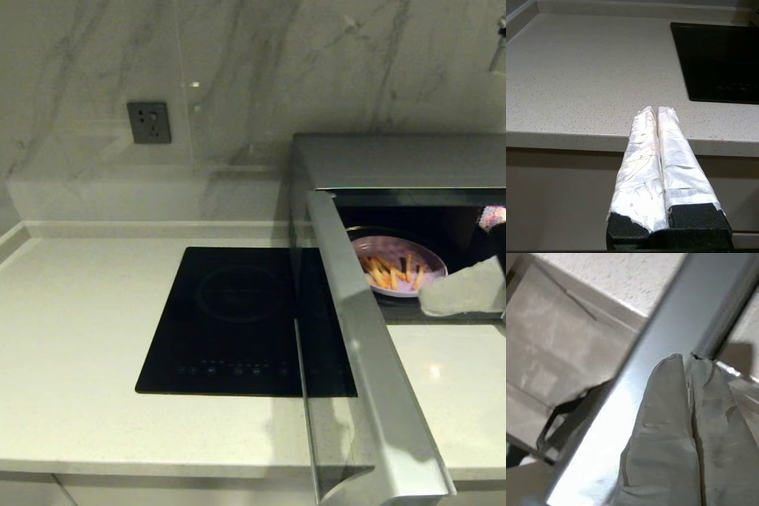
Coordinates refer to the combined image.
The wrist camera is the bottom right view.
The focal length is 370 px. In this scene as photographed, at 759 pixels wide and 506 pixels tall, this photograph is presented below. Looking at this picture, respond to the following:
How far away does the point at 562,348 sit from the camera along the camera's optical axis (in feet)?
4.554

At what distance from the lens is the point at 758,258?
169mm

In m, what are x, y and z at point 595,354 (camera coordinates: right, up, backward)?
(-0.136, 0.094, -1.356)

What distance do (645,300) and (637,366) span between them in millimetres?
309

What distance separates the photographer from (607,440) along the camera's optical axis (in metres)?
0.174

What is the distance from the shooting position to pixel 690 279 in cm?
17.2

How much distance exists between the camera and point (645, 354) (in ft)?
0.567

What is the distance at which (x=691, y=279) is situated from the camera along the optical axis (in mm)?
172

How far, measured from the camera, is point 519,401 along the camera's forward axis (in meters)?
1.427

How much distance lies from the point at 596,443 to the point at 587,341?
3.975ft

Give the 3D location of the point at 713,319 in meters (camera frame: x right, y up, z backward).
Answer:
(0.038, 0.028, -0.169)

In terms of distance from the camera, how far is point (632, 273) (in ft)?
1.553

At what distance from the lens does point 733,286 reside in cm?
16.9

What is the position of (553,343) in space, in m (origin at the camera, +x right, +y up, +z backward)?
(-0.296, 0.137, -1.396)
